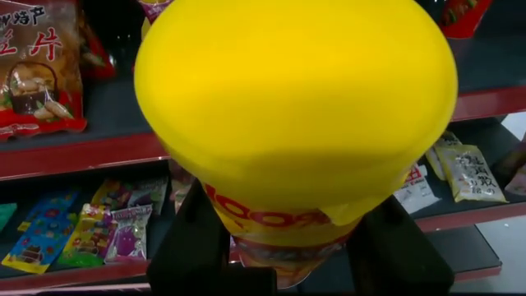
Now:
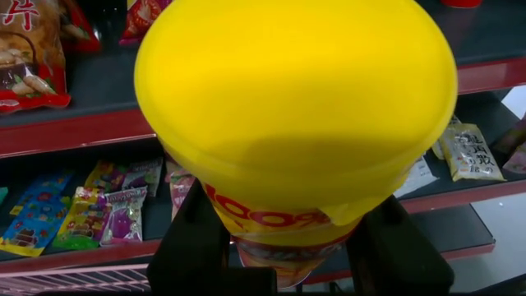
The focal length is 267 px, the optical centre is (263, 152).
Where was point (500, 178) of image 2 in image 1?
[503, 199]
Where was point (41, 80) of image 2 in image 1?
[61, 106]
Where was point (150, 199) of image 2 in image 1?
[155, 217]
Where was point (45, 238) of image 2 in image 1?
[51, 254]
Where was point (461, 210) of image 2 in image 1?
[466, 231]
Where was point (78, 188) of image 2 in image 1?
[85, 205]
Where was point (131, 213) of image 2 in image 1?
[136, 230]
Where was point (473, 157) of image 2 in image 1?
[475, 178]
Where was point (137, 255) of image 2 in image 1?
[141, 273]
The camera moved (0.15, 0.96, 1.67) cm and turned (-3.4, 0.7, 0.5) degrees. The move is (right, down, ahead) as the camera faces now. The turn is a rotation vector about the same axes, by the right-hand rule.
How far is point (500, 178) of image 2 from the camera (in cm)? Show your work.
Same point in image 1: (503, 199)
Lens distortion: small
With the camera's turn undone = (503, 199) rotated by (3.4, -0.7, -0.5) degrees = (496, 180)
Parallax in x = 496 − 500 = -4 px, too small to triangulate
Depth by eye ≈ 69.1 cm
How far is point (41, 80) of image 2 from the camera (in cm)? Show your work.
Same point in image 1: (61, 106)
Lens distortion: small
With the camera's turn undone = (61, 106) rotated by (3.4, -0.7, -0.5) degrees = (53, 91)
Parallax in x = 53 − 41 = 12 px
Pixels from centre = 53 − 263 = -210 px
Depth = (focal length × move right − pixels from centre × move ahead) / parallax = (267 × 0.15 − (-210) × 1.67) / 12 = (40.05 − (-350.7)) / 12 = 390.75 / 12 = 32.6 cm
